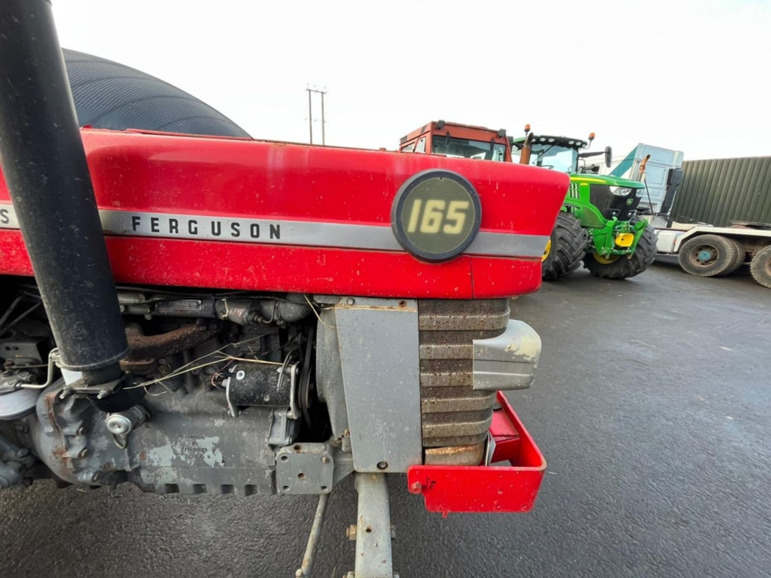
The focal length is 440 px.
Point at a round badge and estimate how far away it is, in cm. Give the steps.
Position in the image: (435, 214)
Endpoints: (415, 255), (457, 173)
Size in pixels = sqrt((457 - 415)^2 + (255 - 173)^2) = 92 px
True size: about 17.2 cm
Depth = focal length * true size / size in pixels = 440 * 17.2 / 92 = 82.3 cm
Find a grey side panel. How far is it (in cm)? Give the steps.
Position in the image: (382, 381)
Endpoints: (374, 299), (389, 470)
Size in pixels = sqrt((389 - 374)^2 + (470 - 299)^2) = 172 px
True size: about 35.7 cm
Depth = focal length * true size / size in pixels = 440 * 35.7 / 172 = 91.3 cm
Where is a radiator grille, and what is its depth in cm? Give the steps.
Position in the image: (455, 368)
Endpoints: (449, 445), (461, 300)
Size in pixels = sqrt((461 - 449)^2 + (445 - 300)^2) = 145 px
True size: about 30.7 cm
Depth = focal length * true size / size in pixels = 440 * 30.7 / 145 = 93.2 cm
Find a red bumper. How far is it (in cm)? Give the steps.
Position in the image: (489, 478)
Endpoints: (425, 501), (538, 450)
Size in pixels = sqrt((538 - 425)^2 + (501 - 450)^2) = 124 px
True size: about 26.7 cm
Depth = focal length * true size / size in pixels = 440 * 26.7 / 124 = 94.7 cm
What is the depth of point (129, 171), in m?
0.817
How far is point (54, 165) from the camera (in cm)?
69.4
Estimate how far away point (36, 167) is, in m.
0.685
